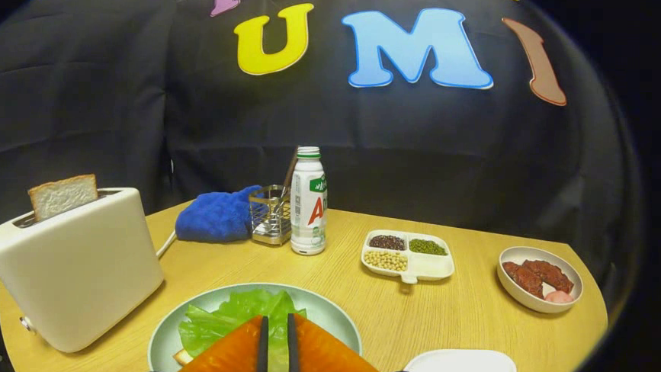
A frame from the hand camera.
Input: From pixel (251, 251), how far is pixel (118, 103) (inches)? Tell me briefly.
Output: 36.8 in
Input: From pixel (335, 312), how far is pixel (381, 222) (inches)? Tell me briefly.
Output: 15.5 in
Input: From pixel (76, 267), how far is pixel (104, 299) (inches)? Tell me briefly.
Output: 2.3 in
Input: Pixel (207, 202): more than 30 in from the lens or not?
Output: No
